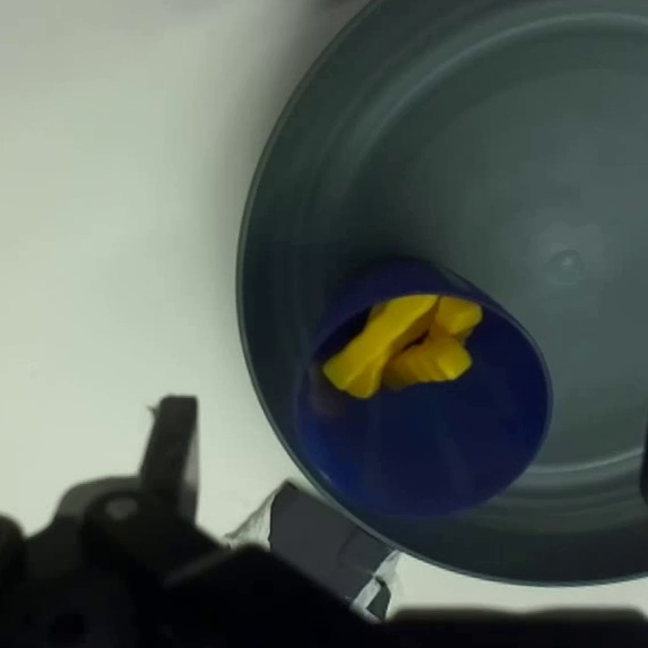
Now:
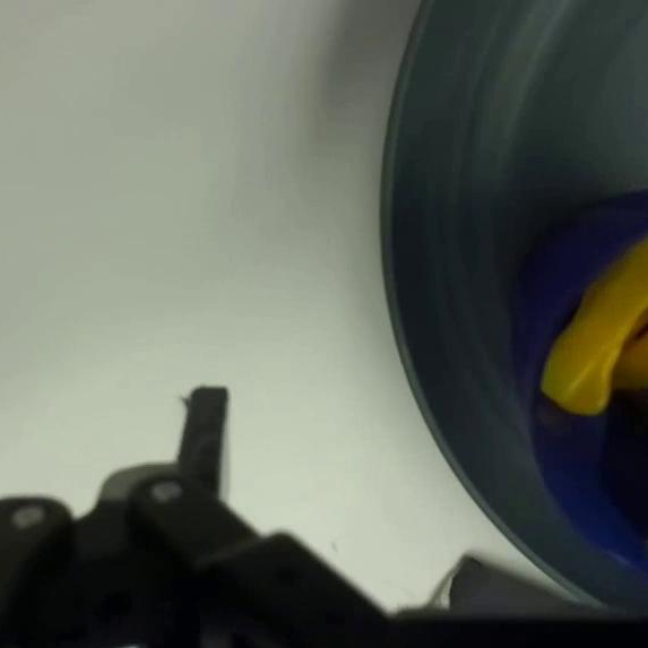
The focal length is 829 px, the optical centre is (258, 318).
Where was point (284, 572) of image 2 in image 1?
on the gripper
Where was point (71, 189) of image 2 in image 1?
[32, 197]
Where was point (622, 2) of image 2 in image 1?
[420, 126]
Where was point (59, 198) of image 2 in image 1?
[22, 202]
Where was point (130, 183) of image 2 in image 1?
[74, 198]
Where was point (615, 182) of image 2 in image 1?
[407, 243]
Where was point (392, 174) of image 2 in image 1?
[248, 228]
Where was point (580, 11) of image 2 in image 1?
[391, 129]
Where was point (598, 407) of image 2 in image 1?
[368, 394]
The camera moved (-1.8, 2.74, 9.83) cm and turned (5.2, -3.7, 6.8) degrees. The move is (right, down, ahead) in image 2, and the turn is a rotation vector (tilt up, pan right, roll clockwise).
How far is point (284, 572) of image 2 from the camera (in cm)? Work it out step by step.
Match in image 1: it moves with the camera, so can't triangulate
Depth: about 9.5 cm
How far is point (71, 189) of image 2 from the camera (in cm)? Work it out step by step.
Match in image 1: (32, 197)
Lens distortion: small
Without the rotation = (32, 197) rotated by (-5.2, 3.7, -6.8) degrees = (82, 298)
Shift in y = 298 - 189 = 109 px
Pixels from centre = 298 - 318 = -20 px
Depth = (focal length * move down - pixels from centre * move ahead) / shift = (829 * 2.74 - (-20) * 9.83) / 109 = (2271.46 - (-196.6)) / 109 = 2468.06 / 109 = 22.6 cm
